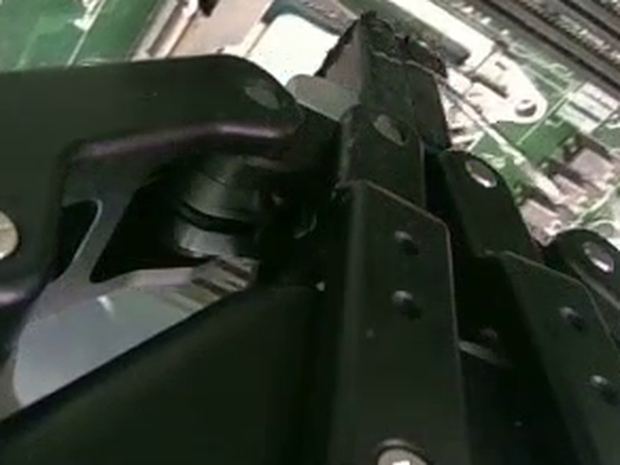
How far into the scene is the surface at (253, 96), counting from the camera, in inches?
4.3 in

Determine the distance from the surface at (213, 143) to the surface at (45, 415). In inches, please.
1.7 in

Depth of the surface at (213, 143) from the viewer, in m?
0.100 m

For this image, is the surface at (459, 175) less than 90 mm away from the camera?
No

